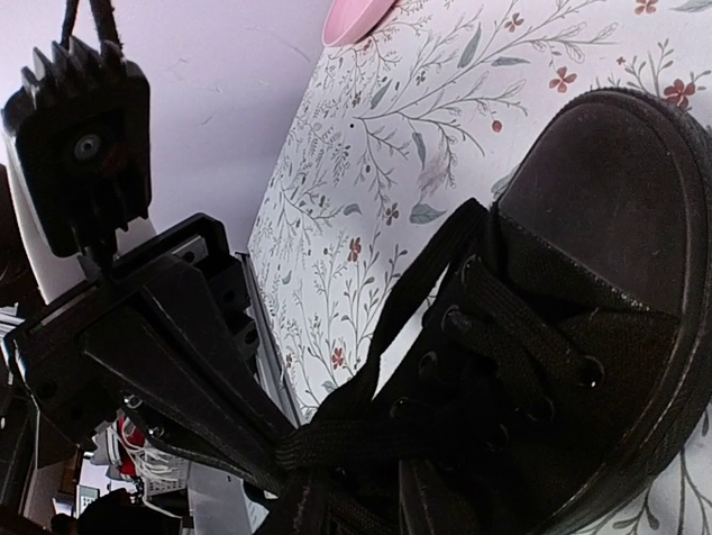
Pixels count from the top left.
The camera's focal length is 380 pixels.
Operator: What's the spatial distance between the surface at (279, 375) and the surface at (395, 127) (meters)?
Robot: 0.244 meters
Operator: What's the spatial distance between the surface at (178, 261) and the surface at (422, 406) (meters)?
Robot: 0.093 meters
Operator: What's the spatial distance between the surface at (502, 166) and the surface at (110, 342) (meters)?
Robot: 0.171 meters
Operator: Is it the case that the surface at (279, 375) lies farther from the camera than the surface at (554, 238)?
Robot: yes
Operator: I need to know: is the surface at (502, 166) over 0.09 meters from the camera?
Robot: yes
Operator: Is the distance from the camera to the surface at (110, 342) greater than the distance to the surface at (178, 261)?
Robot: no
